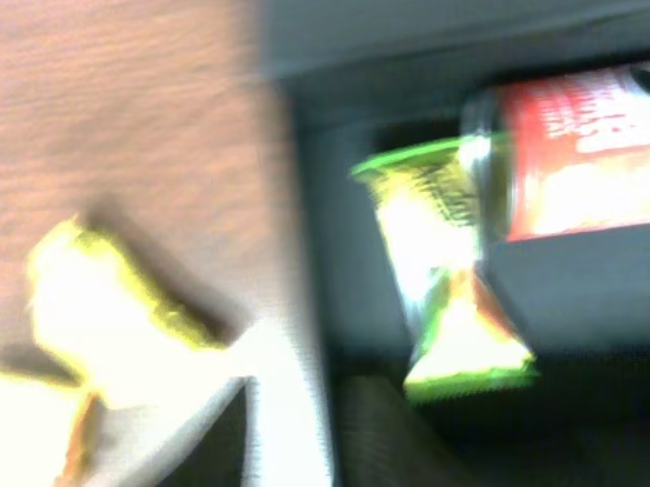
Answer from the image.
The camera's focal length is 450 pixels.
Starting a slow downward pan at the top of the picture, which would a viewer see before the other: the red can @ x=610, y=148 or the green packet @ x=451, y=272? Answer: the red can
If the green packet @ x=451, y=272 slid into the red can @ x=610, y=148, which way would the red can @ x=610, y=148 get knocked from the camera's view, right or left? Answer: right
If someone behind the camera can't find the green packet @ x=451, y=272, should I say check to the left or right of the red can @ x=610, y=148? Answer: left
